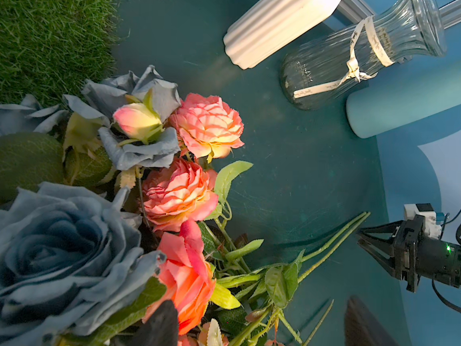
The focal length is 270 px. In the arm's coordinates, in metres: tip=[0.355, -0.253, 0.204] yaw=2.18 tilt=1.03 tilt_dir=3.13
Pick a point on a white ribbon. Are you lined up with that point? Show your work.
White ribbon: at (367, 24)
Spot straight below the gripper: (107, 268)
Offset right in the image ≈ 0.223 m
Offset up in the image ≈ 0.265 m
Image right, in the arm's axes = (cos(yaw), sin(yaw)) = (cos(2.18), sin(2.18)) = (-0.572, 0.820)
Image up, in the arm's axes = (-sin(yaw), cos(yaw)) = (-0.820, -0.572)
Move = offset right * image right + offset up * image up = 0.223 * (-0.572, 0.820) + 0.265 * (-0.820, -0.572) = (-0.345, 0.031) m
Goal = tip + move = (0.355, -0.253) + (-0.345, 0.031) = (0.010, -0.222) m
Length of the move = sqrt((-0.345)^2 + 0.031^2) = 0.346 m
Lined up (within 0.02 m)? 0.346 >= 0.02, so no
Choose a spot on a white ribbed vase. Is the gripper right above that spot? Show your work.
White ribbed vase: at (303, 1)
Spot straight below the gripper: (107, 268)
Offset right in the image ≈ 0.112 m
Offset up in the image ≈ 0.237 m
Image right, in the arm's axes = (cos(yaw), sin(yaw)) = (cos(2.18), sin(2.18)) = (-0.572, 0.820)
Image up, in the arm's axes = (-sin(yaw), cos(yaw)) = (-0.820, -0.572)
Move = offset right * image right + offset up * image up = 0.112 * (-0.572, 0.820) + 0.237 * (-0.820, -0.572) = (-0.258, -0.044) m
Goal = tip + move = (0.355, -0.253) + (-0.258, -0.044) = (0.097, -0.297) m
Length of the move = sqrt((-0.258)^2 + (-0.044)^2) = 0.262 m
Lined up (within 0.02 m)? 0.262 >= 0.02, so no
